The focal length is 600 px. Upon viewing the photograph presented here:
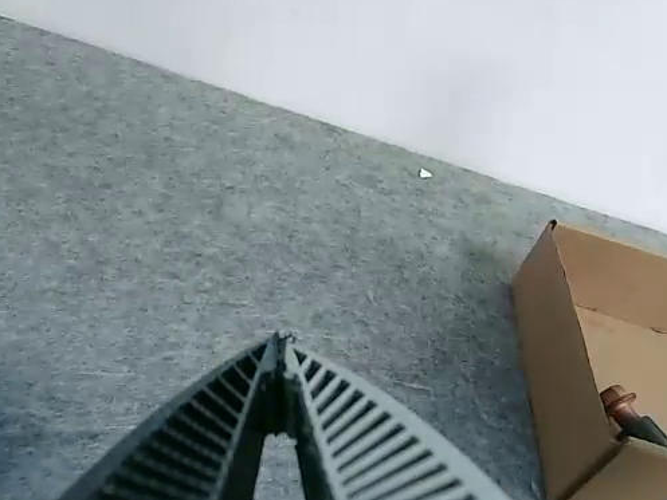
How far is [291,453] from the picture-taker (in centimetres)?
23.3

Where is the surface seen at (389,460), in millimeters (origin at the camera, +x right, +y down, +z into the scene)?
(9, 32, 93)

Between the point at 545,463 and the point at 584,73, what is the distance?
0.921 feet

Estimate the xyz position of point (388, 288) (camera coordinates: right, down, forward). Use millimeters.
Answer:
(30, 21, 331)

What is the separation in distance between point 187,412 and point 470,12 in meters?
0.38

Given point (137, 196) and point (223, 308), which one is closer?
point (223, 308)

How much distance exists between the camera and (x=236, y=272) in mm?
304

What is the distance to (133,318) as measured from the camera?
10.34 inches

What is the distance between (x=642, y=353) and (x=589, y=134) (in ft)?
0.58

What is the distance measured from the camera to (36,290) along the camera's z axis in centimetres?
25.9

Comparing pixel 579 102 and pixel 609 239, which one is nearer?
pixel 609 239

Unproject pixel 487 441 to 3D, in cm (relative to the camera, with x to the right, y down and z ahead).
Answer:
(6.8, 8.5, 26.7)

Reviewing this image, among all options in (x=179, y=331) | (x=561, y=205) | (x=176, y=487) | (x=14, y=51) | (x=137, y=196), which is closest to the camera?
(x=176, y=487)

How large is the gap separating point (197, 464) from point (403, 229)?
299mm

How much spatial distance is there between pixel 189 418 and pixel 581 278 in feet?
0.98

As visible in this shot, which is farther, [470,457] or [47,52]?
[47,52]

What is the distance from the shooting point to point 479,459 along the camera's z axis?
0.26 m

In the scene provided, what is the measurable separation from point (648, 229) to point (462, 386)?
0.928ft

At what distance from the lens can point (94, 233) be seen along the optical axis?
0.30 m

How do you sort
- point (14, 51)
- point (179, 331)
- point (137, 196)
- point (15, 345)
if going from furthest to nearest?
point (14, 51) → point (137, 196) → point (179, 331) → point (15, 345)

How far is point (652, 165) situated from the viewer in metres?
0.46

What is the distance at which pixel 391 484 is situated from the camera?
88 mm

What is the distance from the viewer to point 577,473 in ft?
0.77
